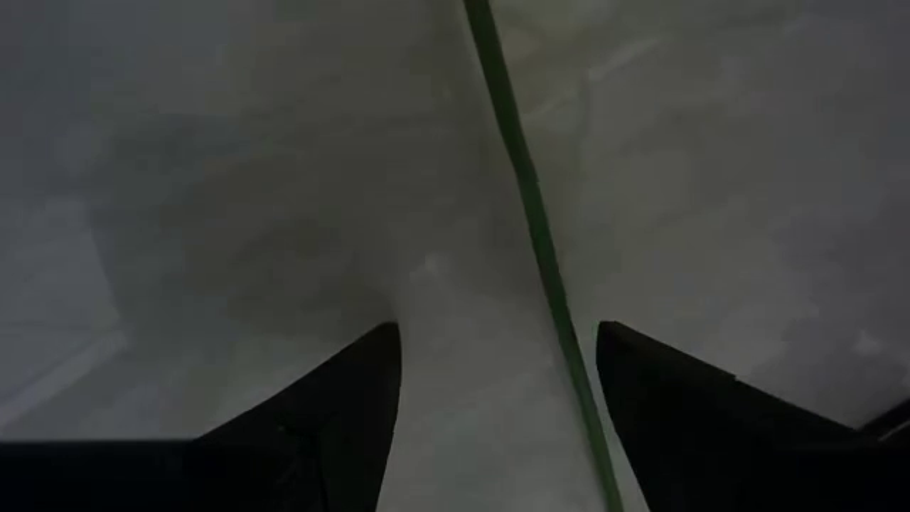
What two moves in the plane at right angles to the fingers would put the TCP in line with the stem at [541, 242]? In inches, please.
right 0.4 in and up 0.8 in
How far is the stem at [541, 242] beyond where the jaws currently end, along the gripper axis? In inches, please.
~0.4 in
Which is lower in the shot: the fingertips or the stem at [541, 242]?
the fingertips
